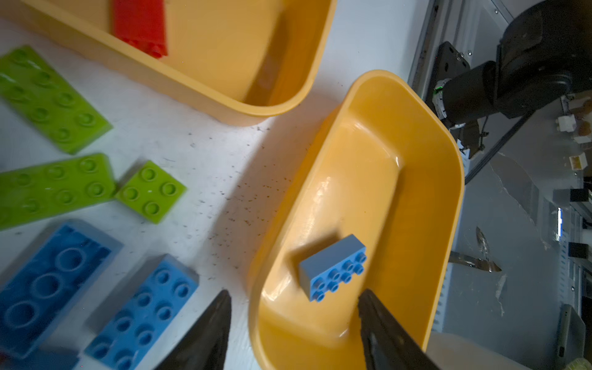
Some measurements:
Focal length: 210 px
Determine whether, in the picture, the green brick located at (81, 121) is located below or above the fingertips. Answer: In the picture, the green brick located at (81, 121) is above the fingertips.
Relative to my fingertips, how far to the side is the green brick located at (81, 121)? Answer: It's 14.2 centimetres left.
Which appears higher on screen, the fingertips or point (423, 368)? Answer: In the camera image, the fingertips appear higher than point (423, 368).
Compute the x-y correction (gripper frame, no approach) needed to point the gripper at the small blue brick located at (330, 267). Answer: You'd move 3.3 centimetres right and 6.0 centimetres down.
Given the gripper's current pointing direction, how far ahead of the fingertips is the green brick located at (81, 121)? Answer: Approximately 8.2 centimetres.
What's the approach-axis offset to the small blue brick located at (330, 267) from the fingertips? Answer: Around 7.1 centimetres to go.
